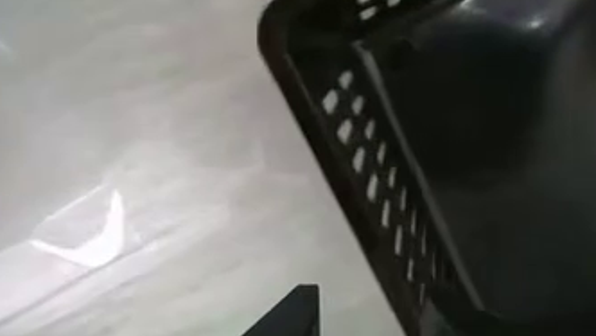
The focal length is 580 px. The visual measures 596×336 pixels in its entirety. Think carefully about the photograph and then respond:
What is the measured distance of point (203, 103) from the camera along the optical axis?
17.7 centimetres

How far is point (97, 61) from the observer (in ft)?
0.58

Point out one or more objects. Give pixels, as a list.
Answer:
- black mesh basket (367,212)

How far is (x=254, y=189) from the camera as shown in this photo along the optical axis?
0.18m

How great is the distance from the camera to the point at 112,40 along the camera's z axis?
174 millimetres

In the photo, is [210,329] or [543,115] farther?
[210,329]

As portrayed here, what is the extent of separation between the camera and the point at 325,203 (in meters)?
0.18

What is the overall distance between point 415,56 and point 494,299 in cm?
8.3

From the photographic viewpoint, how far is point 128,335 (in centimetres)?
20.3

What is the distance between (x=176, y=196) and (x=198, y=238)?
0.051 feet

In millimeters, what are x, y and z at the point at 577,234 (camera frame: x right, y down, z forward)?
(88, 21, 178)

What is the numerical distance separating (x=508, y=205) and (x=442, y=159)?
0.086 ft

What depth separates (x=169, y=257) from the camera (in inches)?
7.60

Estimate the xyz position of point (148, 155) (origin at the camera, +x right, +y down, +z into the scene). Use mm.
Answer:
(-46, -4, 183)

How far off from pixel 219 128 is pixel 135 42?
3.4 centimetres

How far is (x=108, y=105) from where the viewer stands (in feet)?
0.59
